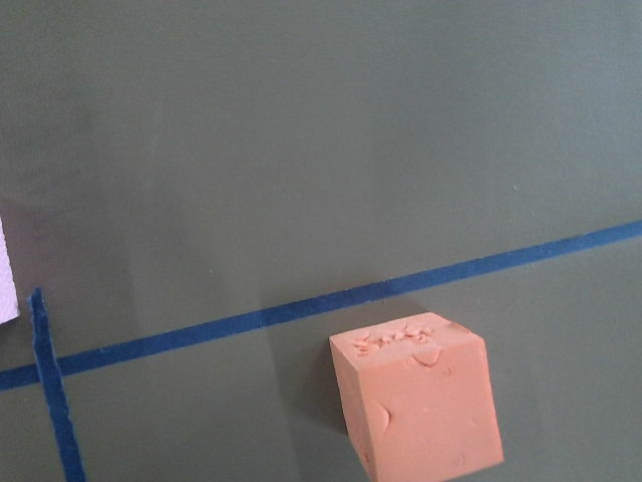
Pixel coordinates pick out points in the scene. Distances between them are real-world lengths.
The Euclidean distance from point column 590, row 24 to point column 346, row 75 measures 6.1 in.
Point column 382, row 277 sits 10.2 in from the camera.
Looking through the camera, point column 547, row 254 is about 11.0 in away.
